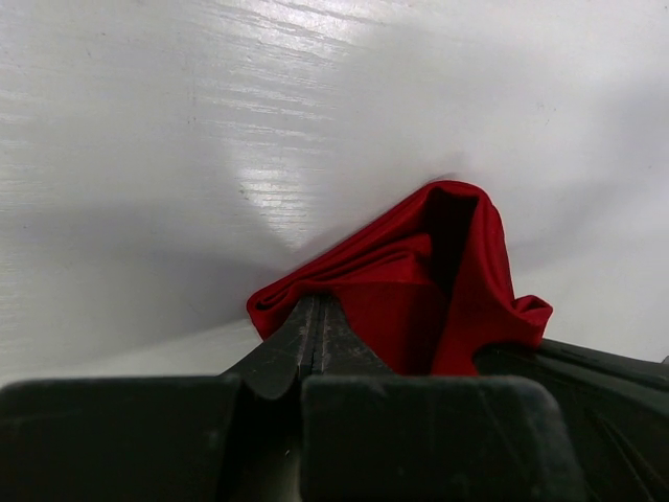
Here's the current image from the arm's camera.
does the point at [120, 438] sit further than 50 mm away from the lens
no
does the point at [181, 242] sit further than 200 mm away from the lens
no
does the point at [45, 167] sit further than 200 mm away from the lens
no
